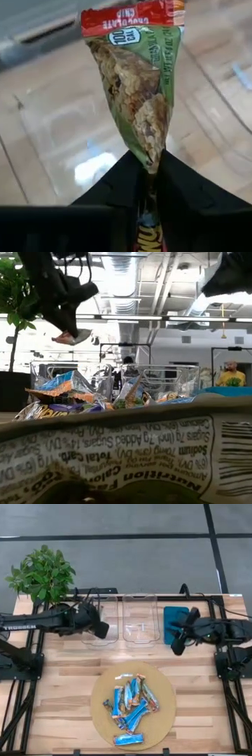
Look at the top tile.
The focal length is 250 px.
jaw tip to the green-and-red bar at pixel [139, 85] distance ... 3.7 cm.
